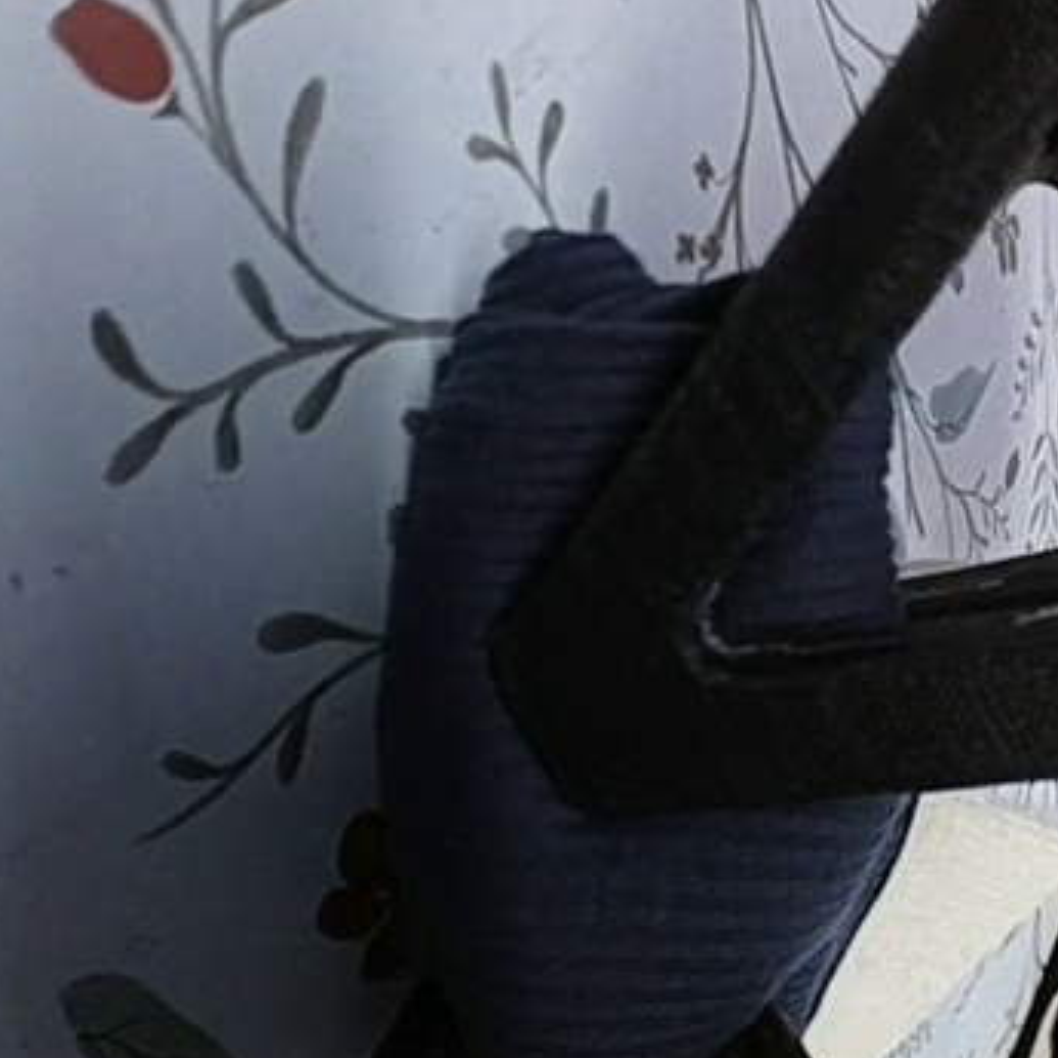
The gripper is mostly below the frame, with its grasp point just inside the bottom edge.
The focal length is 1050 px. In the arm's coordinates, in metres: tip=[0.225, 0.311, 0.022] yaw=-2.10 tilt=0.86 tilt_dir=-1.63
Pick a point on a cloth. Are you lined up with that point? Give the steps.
Cloth: pixel (599, 952)
Spot straight below the gripper: (484, 959)
Gap right in the image ≈ -0.015 m, after correcting for the viewing angle (in raw pixels, the point is right of the landing spot)
Gap up in the image ≈ 0.019 m
Image right, in the arm's axes = (cos(yaw), sin(yaw)) = (cos(-2.10), sin(-2.10)) = (-0.505, -0.863)
Image up, in the arm's axes = (-sin(yaw), cos(yaw)) = (0.863, -0.505)
Move = gap right × image right + gap up × image up = -0.015 × (-0.505, -0.863) + 0.019 × (0.863, -0.505) = (0.024, 0.003) m
Goal = tip + move = (0.225, 0.311) + (0.024, 0.003) = (0.249, 0.314) m
Distance to move = √(0.024² + 0.003²) = 0.024 m
Lined up (within 0.02 m)? 0.024 ≥ 0.02, so no
